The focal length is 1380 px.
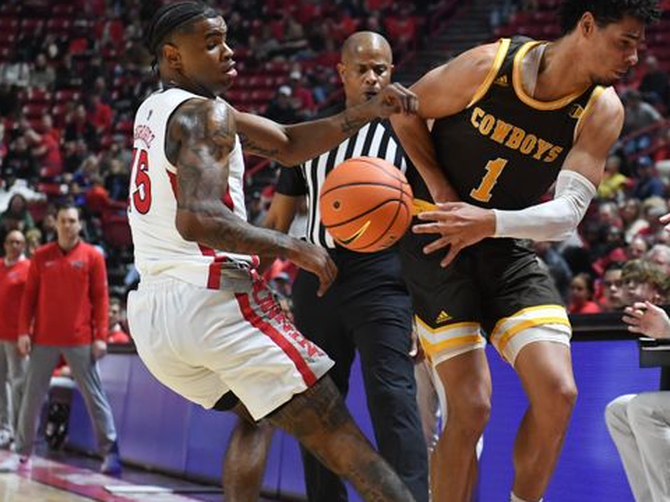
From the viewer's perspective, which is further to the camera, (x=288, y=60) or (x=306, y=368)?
(x=288, y=60)

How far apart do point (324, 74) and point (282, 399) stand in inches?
725

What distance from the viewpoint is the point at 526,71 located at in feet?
15.1

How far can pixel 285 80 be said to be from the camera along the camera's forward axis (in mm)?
22571

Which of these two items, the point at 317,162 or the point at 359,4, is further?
the point at 359,4

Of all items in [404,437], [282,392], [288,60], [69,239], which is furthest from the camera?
[288,60]

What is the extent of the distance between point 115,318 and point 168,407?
3358 mm

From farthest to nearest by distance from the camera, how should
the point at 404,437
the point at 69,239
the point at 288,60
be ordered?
the point at 288,60, the point at 69,239, the point at 404,437

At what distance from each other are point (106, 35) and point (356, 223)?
2107 cm

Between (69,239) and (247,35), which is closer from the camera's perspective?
(69,239)

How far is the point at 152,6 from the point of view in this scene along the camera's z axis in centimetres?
2506

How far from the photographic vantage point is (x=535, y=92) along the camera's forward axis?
4.59 meters

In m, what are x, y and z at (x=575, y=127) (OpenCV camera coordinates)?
(0.81, -0.42, 4.63)

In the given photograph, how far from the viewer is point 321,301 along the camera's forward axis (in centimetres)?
549

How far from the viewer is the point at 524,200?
475 centimetres

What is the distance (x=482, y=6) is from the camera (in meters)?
23.6

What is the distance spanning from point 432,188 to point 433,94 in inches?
12.7

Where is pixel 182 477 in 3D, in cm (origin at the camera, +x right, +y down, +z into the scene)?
(-117, 174, 1056)

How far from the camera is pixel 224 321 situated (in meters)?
4.27

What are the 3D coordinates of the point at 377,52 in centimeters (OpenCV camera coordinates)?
(16, -76, 530)

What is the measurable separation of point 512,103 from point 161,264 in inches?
50.4

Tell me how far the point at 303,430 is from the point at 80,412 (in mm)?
9392

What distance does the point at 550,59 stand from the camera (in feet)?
15.1
